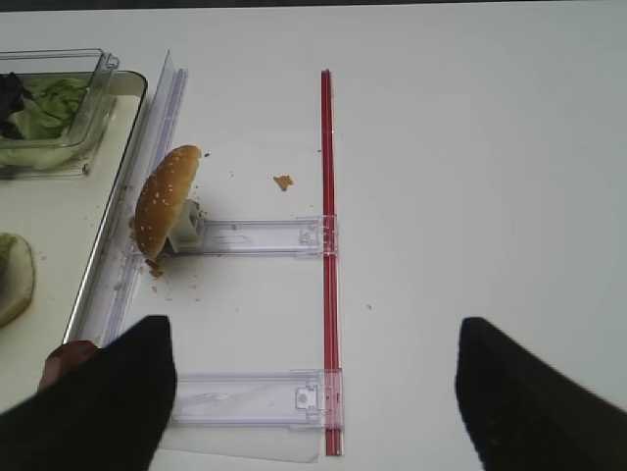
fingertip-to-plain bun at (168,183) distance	24.9 centimetres
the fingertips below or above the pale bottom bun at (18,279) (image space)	below
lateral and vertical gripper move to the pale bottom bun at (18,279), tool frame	22.9 centimetres to the left, 10.5 centimetres down
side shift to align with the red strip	1.3 centimetres to the right
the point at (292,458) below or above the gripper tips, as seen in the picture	below
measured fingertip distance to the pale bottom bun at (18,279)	34.3 centimetres
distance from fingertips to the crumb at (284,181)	33.7 centimetres
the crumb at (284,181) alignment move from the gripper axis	2.7 centimetres to the left, 5.6 centimetres down
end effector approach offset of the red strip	19.5 centimetres
